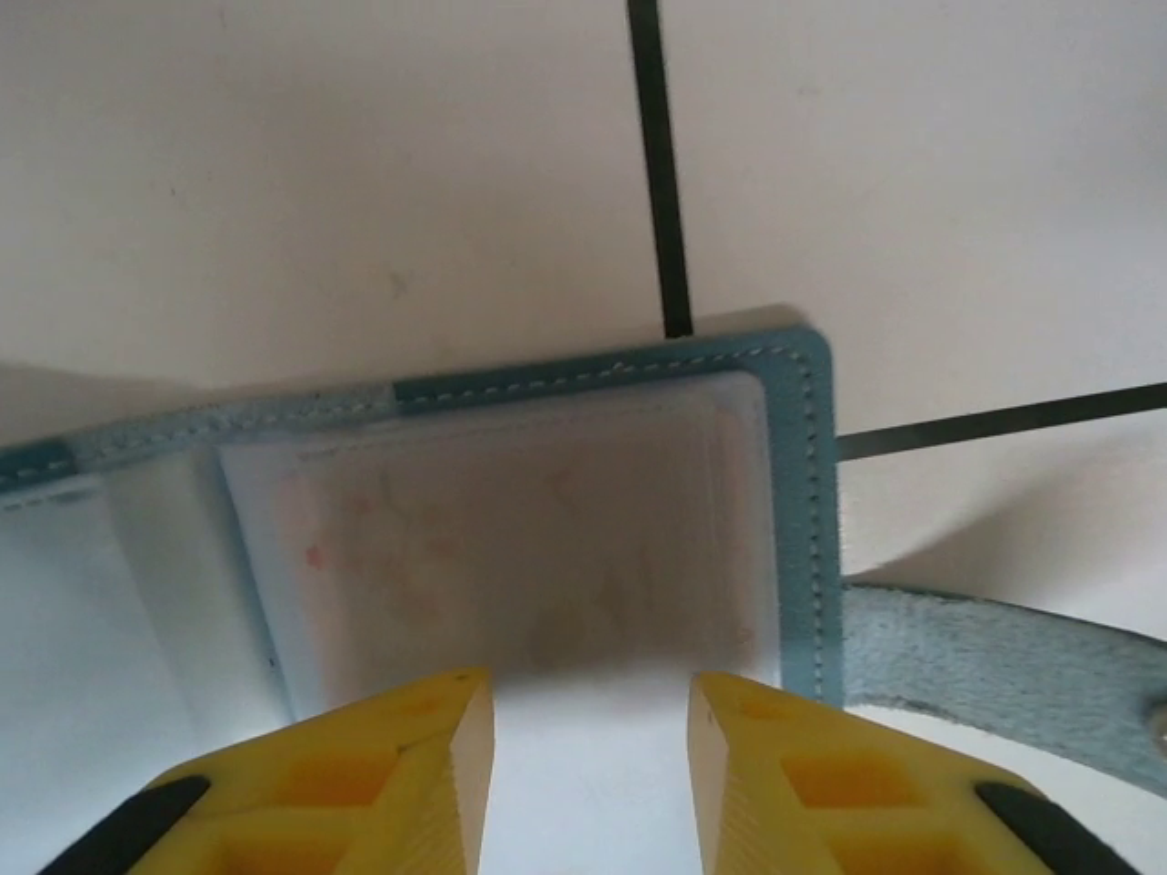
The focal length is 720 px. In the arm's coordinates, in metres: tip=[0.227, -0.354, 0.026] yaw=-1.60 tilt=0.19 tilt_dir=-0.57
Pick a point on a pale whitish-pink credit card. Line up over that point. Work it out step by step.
Pale whitish-pink credit card: at (531, 549)
Where the gripper would land: (584, 664)
Error right in the image ≈ -0.007 m
Error up in the image ≈ 0.018 m
Image right, in the arm's axes = (cos(yaw), sin(yaw)) = (cos(-1.60), sin(-1.60)) = (-0.029, -1.000)
Image up, in the arm's axes = (-sin(yaw), cos(yaw)) = (1.000, -0.029)
Move = error right × image right + error up × image up = -0.007 × (-0.029, -1.000) + 0.018 × (1.000, -0.029) = (0.018, 0.006) m
Goal = tip + move = (0.227, -0.354) + (0.018, 0.006) = (0.245, -0.348) m
Length of the move = √(0.018² + 0.006²) = 0.019 m
Already lined up (within 0.02 m)? 0.019 < 0.02, so yes
